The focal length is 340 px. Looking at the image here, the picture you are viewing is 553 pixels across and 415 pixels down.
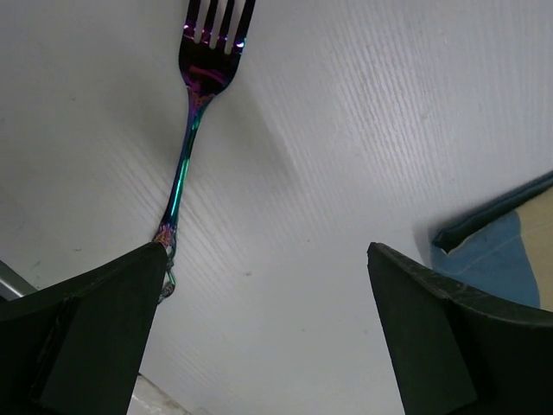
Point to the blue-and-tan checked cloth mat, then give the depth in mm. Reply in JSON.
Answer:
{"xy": [501, 251], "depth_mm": 221}

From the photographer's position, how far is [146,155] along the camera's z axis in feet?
0.562

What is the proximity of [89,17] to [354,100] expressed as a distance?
0.406 feet

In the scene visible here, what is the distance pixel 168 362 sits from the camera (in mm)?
252

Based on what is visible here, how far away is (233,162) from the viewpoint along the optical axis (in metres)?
0.179

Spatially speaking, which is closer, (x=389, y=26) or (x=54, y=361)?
(x=54, y=361)

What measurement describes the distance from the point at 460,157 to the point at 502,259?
83 millimetres

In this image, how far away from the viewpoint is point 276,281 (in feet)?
0.739

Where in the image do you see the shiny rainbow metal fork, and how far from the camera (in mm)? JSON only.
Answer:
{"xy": [186, 151], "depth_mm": 170}

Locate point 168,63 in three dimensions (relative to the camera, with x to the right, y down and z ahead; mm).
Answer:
(-50, -67, 152)

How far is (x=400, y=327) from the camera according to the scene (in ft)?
0.366

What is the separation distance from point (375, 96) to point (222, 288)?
0.485 ft

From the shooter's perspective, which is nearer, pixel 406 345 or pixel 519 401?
pixel 519 401

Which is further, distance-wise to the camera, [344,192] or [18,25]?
[344,192]

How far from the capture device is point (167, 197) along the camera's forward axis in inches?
7.26

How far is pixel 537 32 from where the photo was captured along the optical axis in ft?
0.542

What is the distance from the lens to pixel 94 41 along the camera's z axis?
0.143 metres

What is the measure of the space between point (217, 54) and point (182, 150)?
4.9 cm

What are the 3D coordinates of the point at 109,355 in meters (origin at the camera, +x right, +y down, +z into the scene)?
(-0.051, 0.043, 0.100)
